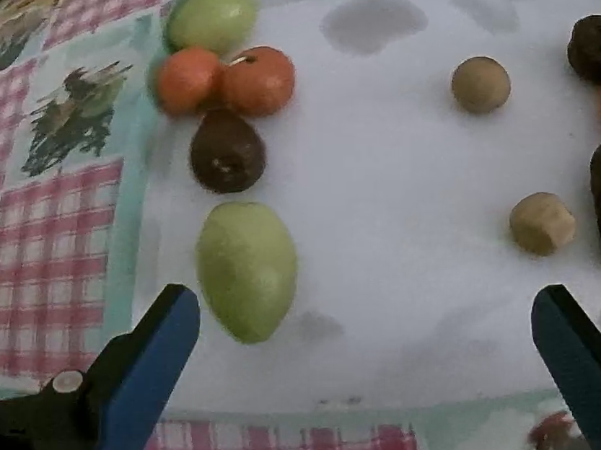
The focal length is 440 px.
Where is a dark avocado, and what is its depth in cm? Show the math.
Pixel: (228, 151)
Edges: (209, 190), (245, 120)
Size in the image = √((245 − 209)² + (190 − 120)²) = 79 px
Real size ≈ 3.4 cm
Distance from the camera = focal length × real size ÷ size in the image = 440 × 3.4 ÷ 79 = 18.9 cm
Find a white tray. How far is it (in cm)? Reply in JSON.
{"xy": [400, 153], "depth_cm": 20.1}
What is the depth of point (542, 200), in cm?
16.0
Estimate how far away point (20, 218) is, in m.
0.217
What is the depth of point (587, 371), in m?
0.075
